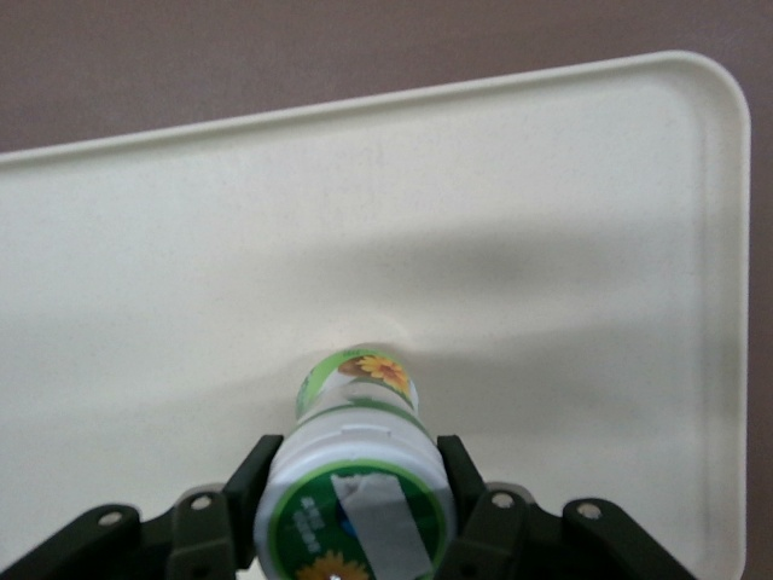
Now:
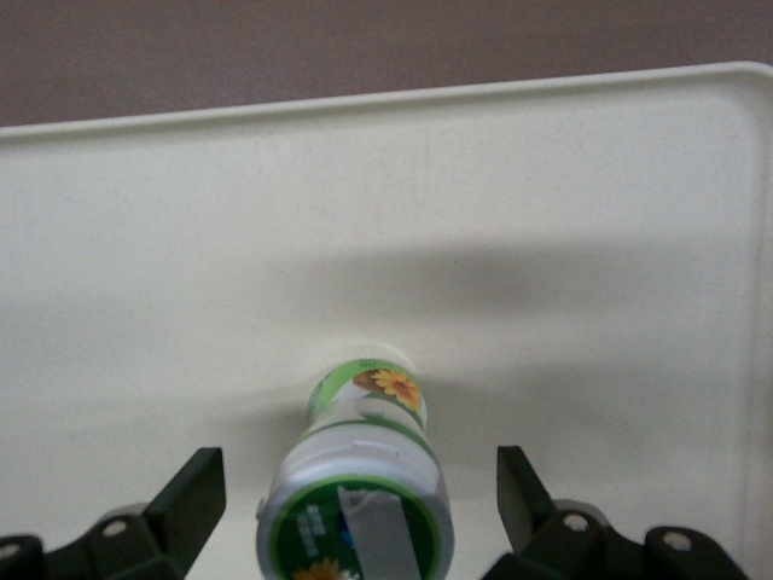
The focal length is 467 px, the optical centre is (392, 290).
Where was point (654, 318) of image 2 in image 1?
[608, 298]
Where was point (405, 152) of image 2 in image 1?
[360, 156]
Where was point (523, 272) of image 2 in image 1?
[481, 262]
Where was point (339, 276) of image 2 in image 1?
[307, 277]
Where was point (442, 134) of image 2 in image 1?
[394, 137]
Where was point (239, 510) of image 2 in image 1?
hidden
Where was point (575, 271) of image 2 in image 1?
[530, 258]
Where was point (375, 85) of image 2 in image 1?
[326, 94]
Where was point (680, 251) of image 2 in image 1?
[629, 233]
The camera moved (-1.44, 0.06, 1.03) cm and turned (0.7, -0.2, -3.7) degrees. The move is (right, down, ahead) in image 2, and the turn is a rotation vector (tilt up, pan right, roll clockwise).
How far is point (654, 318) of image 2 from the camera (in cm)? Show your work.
Same point in image 1: (608, 298)
Lens distortion: small
Corrected for the turn = (608, 298) rotated by (-0.7, 0.2, 3.7) degrees = (609, 318)
Parallax in x = 609 - 654 = -45 px
Pixels from centre = 609 - 392 = 217 px
Depth = (focal length * move right - pixels from centre * move ahead) / parallax = (467 * (-1.44) - 217 * 1.03) / (-45) = (-672.48 - 223.51) / (-45) = -895.99 / (-45) = 19.9 cm
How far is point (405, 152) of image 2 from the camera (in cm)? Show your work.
Same point in image 1: (360, 156)
Lens distortion: small
Corrected for the turn = (360, 156) rotated by (-0.7, 0.2, 3.7) degrees = (370, 160)
Parallax in x = 370 - 405 = -35 px
Pixels from centre = 370 - 392 = -22 px
Depth = (focal length * move right - pixels from centre * move ahead) / parallax = (467 * (-1.44) - (-22) * 1.03) / (-35) = (-672.48 - (-22.66)) / (-35) = -649.82 / (-35) = 18.6 cm
